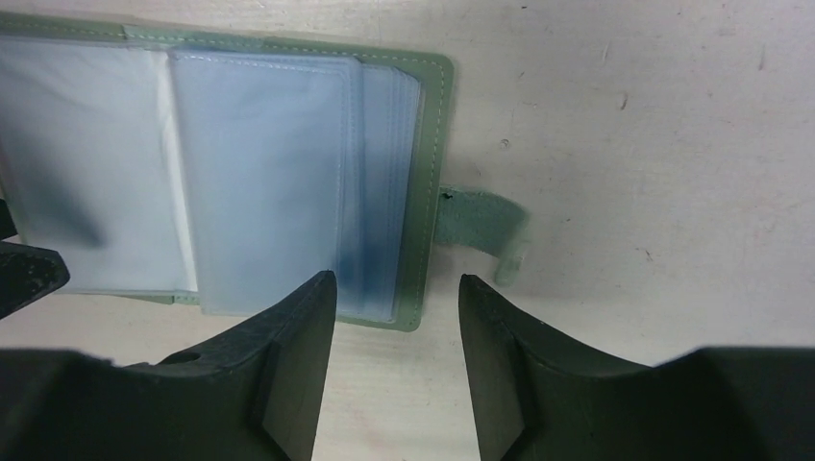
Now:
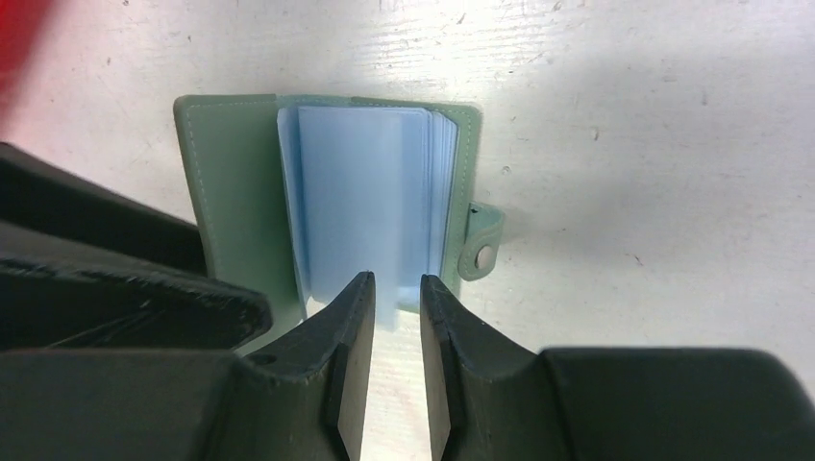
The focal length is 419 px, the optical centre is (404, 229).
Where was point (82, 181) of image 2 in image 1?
moved
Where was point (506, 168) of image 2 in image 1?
[504, 141]
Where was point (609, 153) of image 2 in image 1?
[636, 126]
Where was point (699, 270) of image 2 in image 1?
[712, 265]
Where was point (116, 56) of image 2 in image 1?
out of view
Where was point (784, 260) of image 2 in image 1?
[802, 254]
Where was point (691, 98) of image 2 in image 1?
[746, 59]
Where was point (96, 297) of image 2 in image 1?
moved
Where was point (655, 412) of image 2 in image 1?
on the gripper
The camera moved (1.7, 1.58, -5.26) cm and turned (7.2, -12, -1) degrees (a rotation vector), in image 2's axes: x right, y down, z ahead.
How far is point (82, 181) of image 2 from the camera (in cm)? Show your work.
Same point in image 1: it moved, so can't triangulate
Depth ≈ 13.0 cm
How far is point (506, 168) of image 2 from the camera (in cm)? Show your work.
Same point in image 1: (504, 141)
Lens distortion: small
With the camera's turn undone = (504, 141) rotated by (-7.2, 12, 1) degrees = (602, 193)
Shift in x = 602 - 506 = 96 px
Pixels from centre = 602 - 404 = 198 px
Depth = (focal length × move right - pixels from centre × move ahead) / shift = (419 × 1.7 - 198 × (-5.26)) / 96 = (712.3 - (-1041.48)) / 96 = 1753.78 / 96 = 18.3 cm
